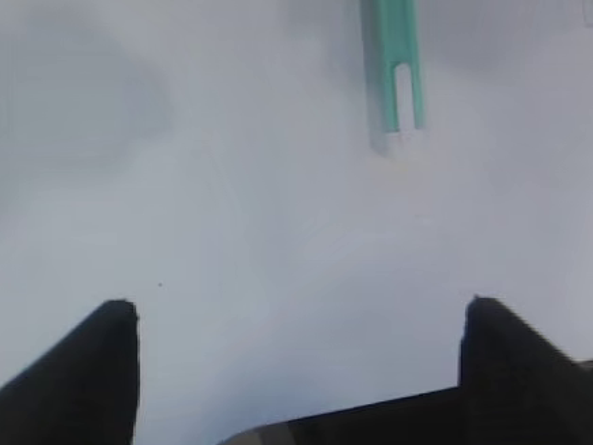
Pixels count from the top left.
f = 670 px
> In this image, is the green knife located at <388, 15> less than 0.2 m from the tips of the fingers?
yep
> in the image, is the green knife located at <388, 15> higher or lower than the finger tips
higher
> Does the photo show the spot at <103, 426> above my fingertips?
nope
